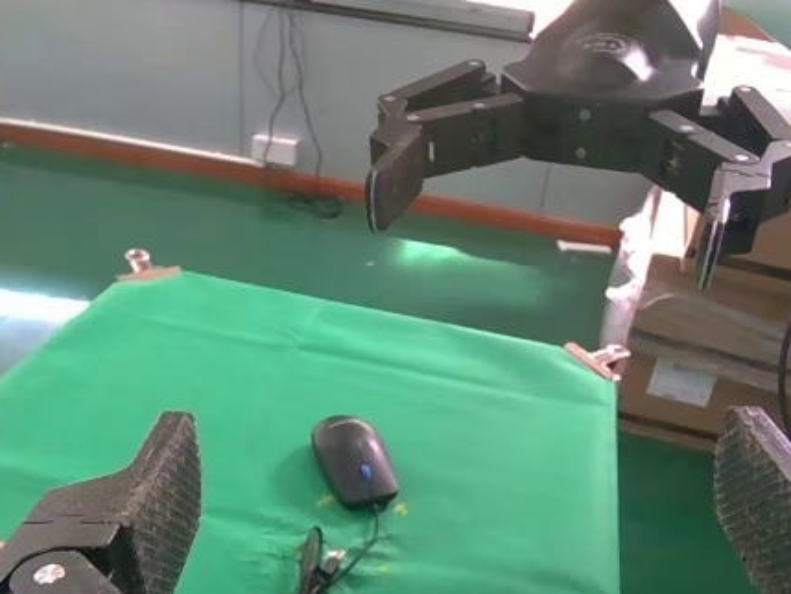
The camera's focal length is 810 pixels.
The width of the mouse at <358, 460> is 59 mm.
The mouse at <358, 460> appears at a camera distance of 698 mm.
